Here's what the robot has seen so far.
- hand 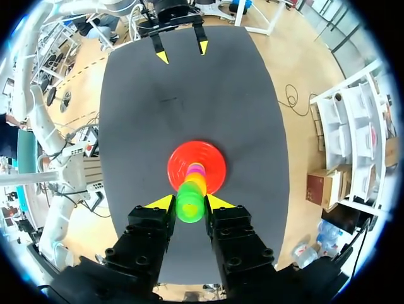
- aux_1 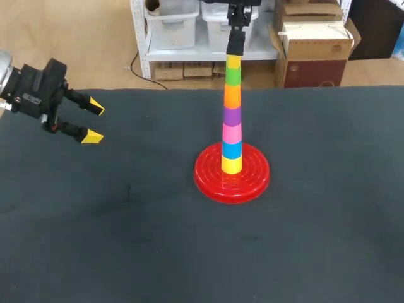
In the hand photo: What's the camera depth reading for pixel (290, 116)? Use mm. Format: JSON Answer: {"result_mm": 1055}
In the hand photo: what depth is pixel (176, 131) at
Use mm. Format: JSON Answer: {"result_mm": 404}
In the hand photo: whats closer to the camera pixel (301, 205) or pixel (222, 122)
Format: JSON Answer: {"result": "pixel (222, 122)"}
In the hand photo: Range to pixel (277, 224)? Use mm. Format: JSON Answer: {"result_mm": 358}
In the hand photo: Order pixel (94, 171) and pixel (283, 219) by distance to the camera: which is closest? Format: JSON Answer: {"result": "pixel (283, 219)"}
